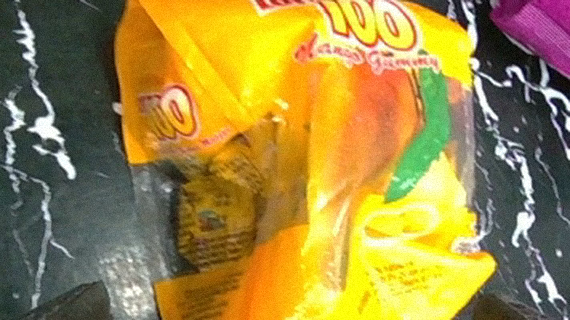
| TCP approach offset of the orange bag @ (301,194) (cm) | 5.2 |
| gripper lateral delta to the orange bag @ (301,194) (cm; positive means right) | +0.1 |
